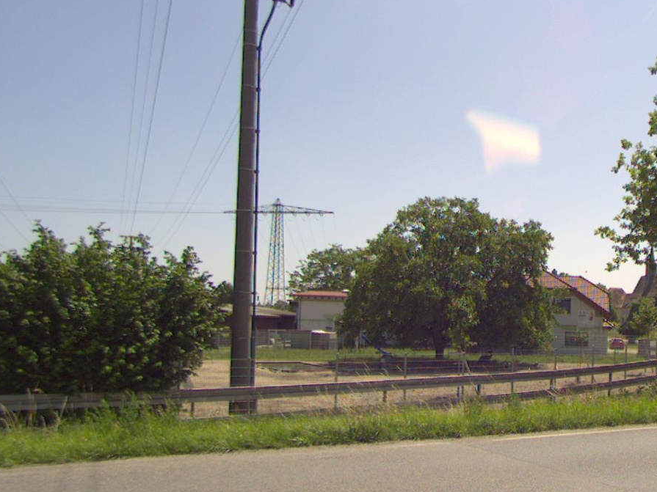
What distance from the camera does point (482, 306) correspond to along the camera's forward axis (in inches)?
1781

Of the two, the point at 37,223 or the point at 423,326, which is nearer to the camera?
the point at 37,223

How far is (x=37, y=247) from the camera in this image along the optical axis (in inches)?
664

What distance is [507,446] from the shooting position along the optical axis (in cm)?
868

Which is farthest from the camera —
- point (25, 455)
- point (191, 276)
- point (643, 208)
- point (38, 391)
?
point (643, 208)

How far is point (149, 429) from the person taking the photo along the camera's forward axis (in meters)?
8.79

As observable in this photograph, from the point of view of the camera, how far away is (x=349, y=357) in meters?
52.4

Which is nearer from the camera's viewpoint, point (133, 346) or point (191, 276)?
point (133, 346)

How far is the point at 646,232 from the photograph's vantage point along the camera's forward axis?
22546mm

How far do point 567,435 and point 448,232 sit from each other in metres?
38.5

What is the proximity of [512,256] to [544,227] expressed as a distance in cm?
389

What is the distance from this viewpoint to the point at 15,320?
54.4ft

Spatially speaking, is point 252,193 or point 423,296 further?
point 423,296

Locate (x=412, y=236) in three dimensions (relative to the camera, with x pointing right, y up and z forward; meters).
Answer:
(6.43, 0.72, 54.69)

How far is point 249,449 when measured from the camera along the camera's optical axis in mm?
8645

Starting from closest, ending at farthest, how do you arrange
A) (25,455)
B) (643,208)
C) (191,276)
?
1. (25,455)
2. (191,276)
3. (643,208)

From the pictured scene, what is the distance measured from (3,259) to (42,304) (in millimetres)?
2598

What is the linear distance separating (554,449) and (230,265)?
40.0 feet

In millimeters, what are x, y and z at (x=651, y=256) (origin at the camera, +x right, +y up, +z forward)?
(11545, -256, 24455)

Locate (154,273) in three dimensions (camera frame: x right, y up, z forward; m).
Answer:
(-4.03, -0.70, 18.56)

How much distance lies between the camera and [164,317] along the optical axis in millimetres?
18233

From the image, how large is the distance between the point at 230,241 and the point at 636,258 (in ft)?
47.6

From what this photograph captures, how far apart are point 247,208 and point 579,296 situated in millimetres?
47644
